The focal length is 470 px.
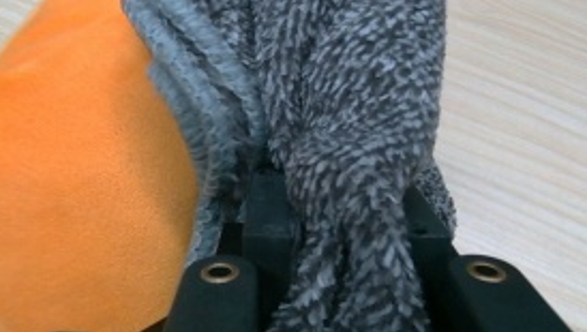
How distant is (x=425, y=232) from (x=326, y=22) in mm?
43

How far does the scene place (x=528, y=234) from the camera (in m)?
0.211

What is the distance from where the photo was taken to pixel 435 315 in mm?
74

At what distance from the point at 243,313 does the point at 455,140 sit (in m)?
0.196

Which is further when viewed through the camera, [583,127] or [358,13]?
[583,127]

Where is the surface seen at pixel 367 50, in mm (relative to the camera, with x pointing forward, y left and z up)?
(86, -14, 21)

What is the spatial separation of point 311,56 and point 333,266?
40 millimetres

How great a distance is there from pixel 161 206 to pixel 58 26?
4.6 cm

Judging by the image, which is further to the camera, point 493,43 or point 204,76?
point 493,43

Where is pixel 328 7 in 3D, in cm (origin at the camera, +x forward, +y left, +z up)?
(9.1, -0.7, 3.1)

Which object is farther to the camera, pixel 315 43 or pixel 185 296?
pixel 315 43

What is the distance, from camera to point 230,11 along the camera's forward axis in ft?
0.312

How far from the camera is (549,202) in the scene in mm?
221

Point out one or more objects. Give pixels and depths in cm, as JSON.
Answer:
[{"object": "orange plush", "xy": [67, 170], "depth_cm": 8.9}, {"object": "sock", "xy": [345, 39], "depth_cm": 8.7}]

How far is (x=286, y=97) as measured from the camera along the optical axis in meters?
0.085

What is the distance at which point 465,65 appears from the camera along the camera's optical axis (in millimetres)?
260

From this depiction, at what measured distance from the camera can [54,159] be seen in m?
0.089

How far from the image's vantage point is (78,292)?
0.286 feet
